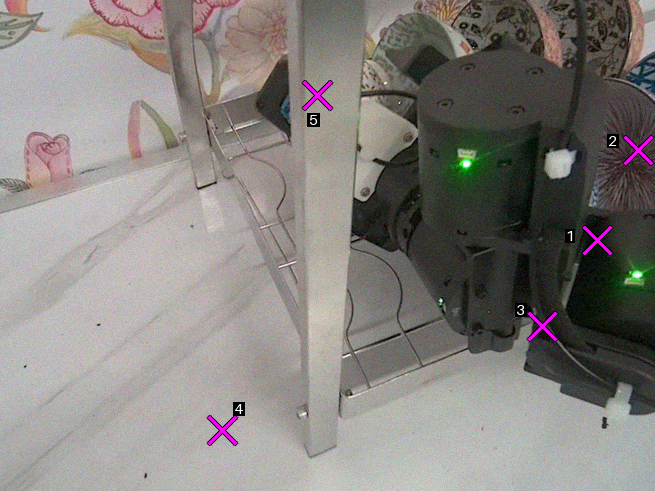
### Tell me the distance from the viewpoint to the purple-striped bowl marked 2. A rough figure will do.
Roughly 40 cm

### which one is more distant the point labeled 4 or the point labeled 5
The point labeled 4

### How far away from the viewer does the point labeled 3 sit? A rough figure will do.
Roughly 24 cm

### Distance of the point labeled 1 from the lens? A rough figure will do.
Roughly 26 cm

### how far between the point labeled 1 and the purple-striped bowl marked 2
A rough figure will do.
Roughly 17 cm

